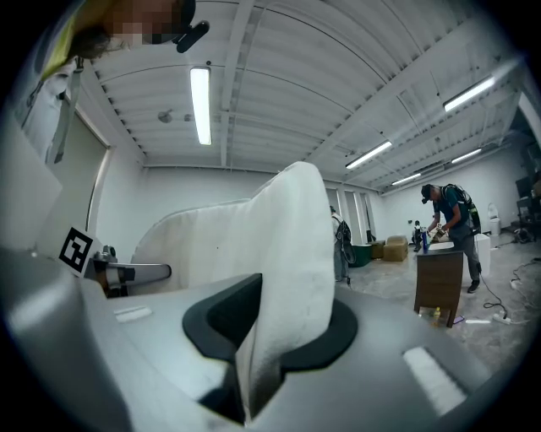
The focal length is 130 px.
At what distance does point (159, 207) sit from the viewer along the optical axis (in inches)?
85.88

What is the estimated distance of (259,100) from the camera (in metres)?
1.452

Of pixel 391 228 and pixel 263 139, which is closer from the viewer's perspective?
pixel 263 139

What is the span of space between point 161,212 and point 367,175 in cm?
603.3

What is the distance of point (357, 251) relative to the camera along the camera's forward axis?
314.8cm

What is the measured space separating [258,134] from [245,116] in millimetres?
511

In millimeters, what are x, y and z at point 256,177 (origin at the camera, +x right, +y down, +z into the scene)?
(-434, -909, 3112)

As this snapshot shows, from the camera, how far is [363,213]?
14.554ft

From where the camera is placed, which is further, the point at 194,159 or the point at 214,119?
the point at 194,159

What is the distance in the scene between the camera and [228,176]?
9.400ft

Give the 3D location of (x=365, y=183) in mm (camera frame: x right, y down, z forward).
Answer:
(3711, -1229, 4456)

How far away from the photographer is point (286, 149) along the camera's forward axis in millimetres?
2631

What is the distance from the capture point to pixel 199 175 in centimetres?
262.0

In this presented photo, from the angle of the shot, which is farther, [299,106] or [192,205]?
[192,205]

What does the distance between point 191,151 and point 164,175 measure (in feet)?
2.822

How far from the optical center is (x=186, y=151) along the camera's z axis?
2269mm

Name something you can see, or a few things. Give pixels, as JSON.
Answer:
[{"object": "cushion", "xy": [287, 245]}]

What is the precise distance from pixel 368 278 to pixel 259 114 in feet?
12.296
